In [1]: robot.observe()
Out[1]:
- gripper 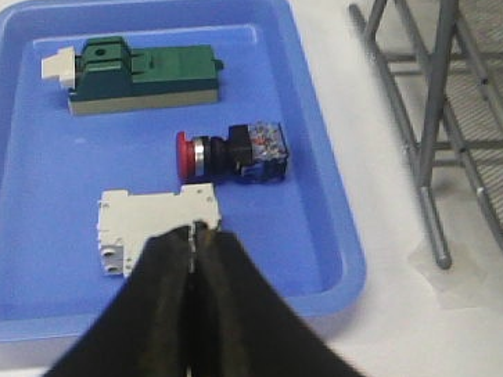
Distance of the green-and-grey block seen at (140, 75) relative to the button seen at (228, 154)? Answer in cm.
Roughly 10.3 cm.

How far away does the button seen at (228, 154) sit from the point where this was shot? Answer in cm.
Roughly 47.5 cm.

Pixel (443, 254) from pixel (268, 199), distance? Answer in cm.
Roughly 11.8 cm.

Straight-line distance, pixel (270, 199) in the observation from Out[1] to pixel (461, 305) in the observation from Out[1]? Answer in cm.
Roughly 13.7 cm.

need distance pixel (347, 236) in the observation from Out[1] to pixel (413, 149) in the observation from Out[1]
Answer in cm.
Roughly 10.1 cm.

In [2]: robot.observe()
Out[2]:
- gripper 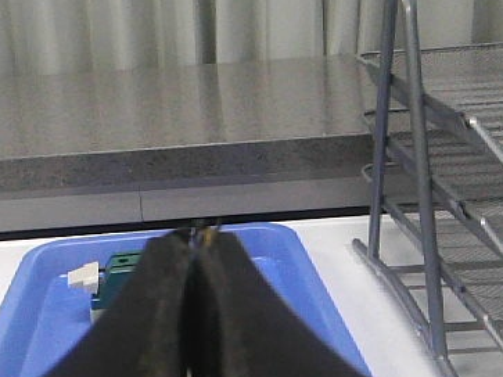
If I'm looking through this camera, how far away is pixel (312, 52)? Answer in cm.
Roughly 131.0 cm.

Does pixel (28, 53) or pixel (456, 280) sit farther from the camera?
Pixel (28, 53).

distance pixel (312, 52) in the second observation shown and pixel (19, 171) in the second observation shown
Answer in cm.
Roughly 72.9 cm.

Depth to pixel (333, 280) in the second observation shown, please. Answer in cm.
Roughly 64.3 cm.

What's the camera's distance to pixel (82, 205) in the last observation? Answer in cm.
Roughly 76.2 cm.

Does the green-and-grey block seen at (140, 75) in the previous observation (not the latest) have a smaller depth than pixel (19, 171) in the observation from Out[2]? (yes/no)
Yes.

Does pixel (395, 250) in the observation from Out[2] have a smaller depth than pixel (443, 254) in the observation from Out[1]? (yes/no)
No.

